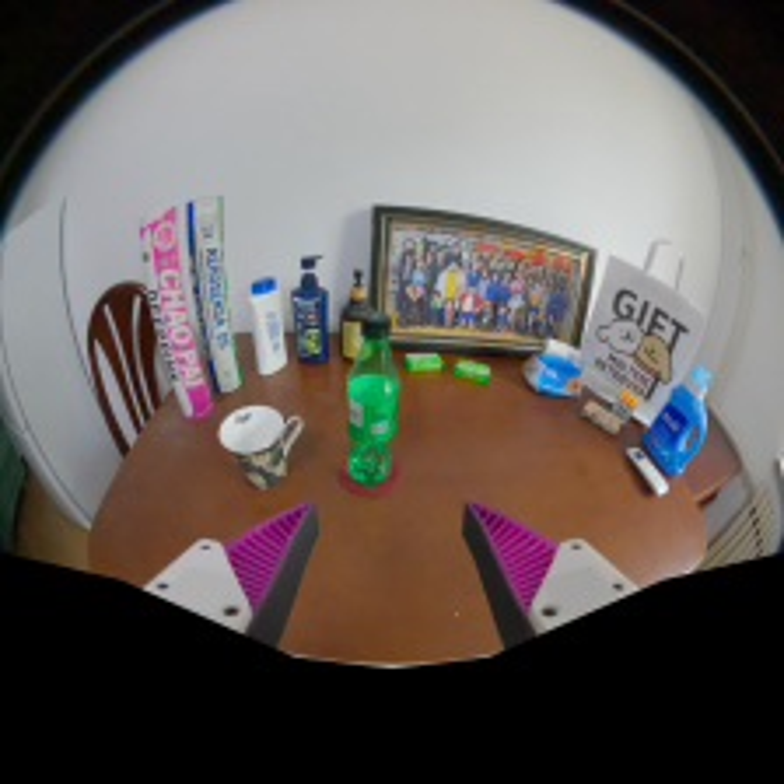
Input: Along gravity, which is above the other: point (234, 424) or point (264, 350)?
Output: point (234, 424)
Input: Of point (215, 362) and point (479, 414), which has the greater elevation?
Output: point (215, 362)
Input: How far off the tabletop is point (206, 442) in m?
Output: 0.000 m
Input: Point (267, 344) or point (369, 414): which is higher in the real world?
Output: point (369, 414)
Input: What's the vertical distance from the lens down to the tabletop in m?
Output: 0.370 m
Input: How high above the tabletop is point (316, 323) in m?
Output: 0.105 m
